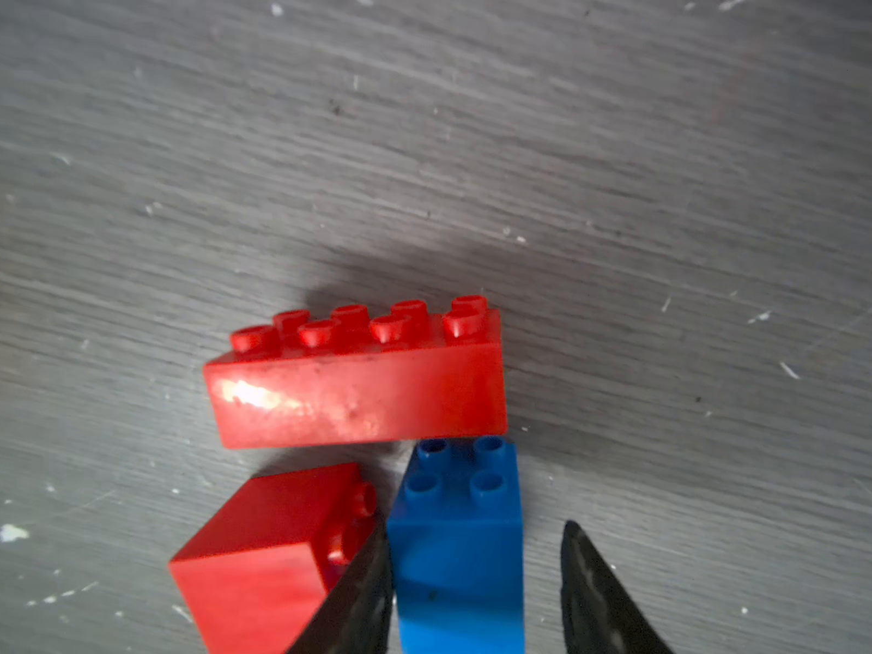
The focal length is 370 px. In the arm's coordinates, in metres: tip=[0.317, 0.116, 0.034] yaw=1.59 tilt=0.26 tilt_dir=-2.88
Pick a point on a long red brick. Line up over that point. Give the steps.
Long red brick: at (359, 390)
Spot straight below the gripper: (486, 539)
Error right in the image ~ -0.028 m
Error up in the image ~ 0.041 m
Image right, in the arm's axes = (cos(yaw), sin(yaw)) = (cos(1.59), sin(1.59)) = (-0.019, 1.000)
Image up, in the arm's axes = (-sin(yaw), cos(yaw)) = (-1.000, -0.019)
Move = error right * image right + error up * image up = -0.028 * (-0.019, 1.000) + 0.041 * (-1.000, -0.019) = (-0.040, -0.029) m
Target = tip + move = (0.317, 0.116) + (-0.040, -0.029) = (0.277, 0.087) m
Distance to move = sqrt((-0.040)**2 + (-0.029)**2) = 0.049 m
Lined up to begin with (within 0.02 m)? 0.049 >= 0.02, so no
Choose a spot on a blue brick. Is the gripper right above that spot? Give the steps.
Blue brick: at (458, 567)
Spot straight below the gripper: (486, 539)
Error right in the image ~ -0.005 m
Error up in the image ~ 0.007 m (as if seen from straight overhead; perspective puts the point's pixel below the landing spot)
Image right, in the arm's axes = (cos(yaw), sin(yaw)) = (cos(1.59), sin(1.59)) = (-0.019, 1.000)
Image up, in the arm's axes = (-sin(yaw), cos(yaw)) = (-1.000, -0.019)
Move = error right * image right + error up * image up = -0.005 * (-0.019, 1.000) + 0.007 * (-1.000, -0.019) = (-0.007, -0.005) m
Target = tip + move = (0.317, 0.116) + (-0.007, -0.005) = (0.310, 0.111) m
Distance to move = sqrt((-0.007)**2 + (-0.005)**2) = 0.009 m
Lined up (within 0.02 m)? 0.009 < 0.02, so yes
